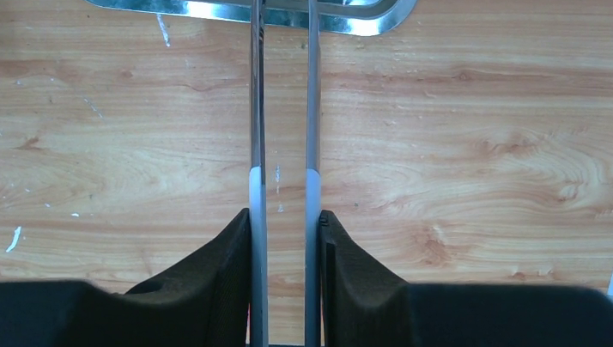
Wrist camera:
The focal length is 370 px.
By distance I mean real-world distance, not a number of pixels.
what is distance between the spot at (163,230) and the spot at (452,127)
263 mm.
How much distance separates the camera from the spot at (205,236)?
333 mm.
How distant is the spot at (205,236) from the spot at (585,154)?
323 mm.
